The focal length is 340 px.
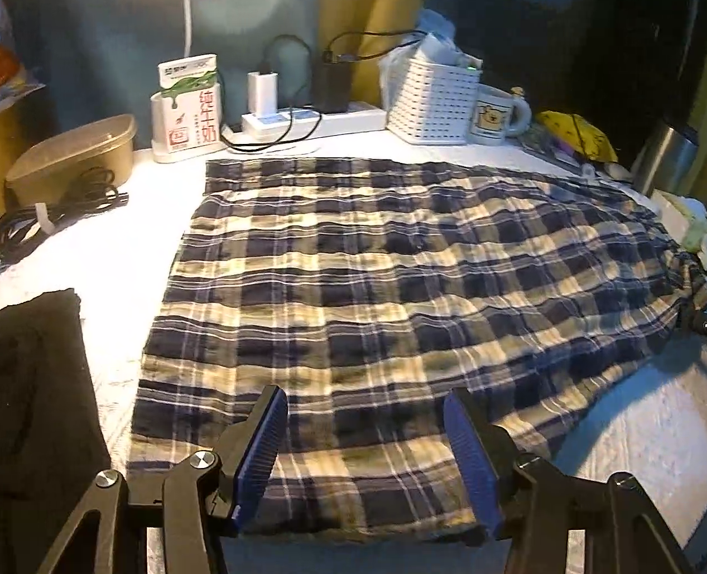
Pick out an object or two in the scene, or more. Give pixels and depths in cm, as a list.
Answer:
- basket [433, 98]: 38.0 cm
- white desk [107, 251]: 22.7 cm

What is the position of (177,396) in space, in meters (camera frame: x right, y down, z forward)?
(-0.085, 0.052, 0.144)

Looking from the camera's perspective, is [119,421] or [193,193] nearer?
[119,421]

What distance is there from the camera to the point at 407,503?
11.5 cm

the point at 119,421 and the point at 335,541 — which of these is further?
the point at 119,421

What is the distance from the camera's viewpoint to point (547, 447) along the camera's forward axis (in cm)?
14.1

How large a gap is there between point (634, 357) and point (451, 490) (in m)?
0.18

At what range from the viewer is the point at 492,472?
0.222 feet

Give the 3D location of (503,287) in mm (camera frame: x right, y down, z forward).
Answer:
(104, -1, 222)

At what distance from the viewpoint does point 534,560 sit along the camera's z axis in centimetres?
4.0

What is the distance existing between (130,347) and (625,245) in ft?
1.28

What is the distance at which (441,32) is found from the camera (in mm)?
412

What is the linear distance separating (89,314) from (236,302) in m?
0.11

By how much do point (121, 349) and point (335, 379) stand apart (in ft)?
0.43

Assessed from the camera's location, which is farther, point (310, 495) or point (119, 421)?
point (119, 421)

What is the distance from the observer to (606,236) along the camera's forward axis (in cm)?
23.8

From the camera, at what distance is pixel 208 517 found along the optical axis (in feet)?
0.18

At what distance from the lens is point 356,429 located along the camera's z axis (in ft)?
0.48
